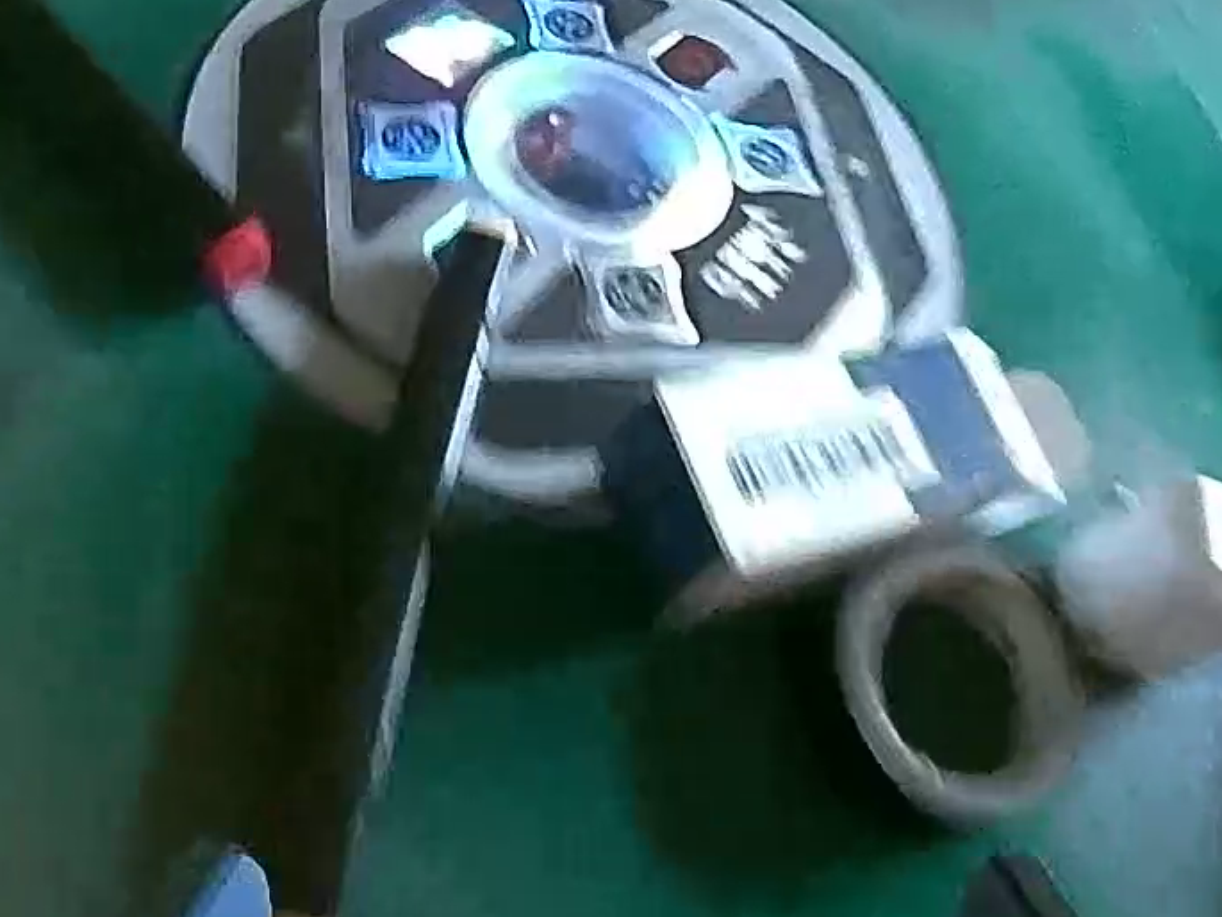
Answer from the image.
Would a 2in slot accommodate the white barcode carton at (x=759, y=480) widthwise? Return a boolean.
True
